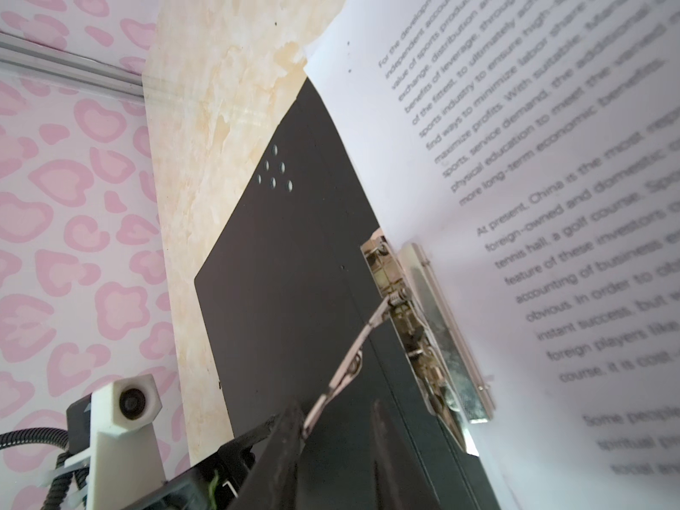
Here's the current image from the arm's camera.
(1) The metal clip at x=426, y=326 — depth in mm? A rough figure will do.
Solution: approximately 127 mm
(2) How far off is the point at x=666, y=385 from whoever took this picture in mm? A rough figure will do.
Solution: approximately 79 mm
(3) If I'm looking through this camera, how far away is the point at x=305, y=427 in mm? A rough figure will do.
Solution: approximately 146 mm
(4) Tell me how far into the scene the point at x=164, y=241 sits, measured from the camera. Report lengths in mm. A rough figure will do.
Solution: approximately 443 mm
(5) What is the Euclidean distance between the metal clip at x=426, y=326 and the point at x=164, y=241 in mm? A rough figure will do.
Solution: approximately 448 mm
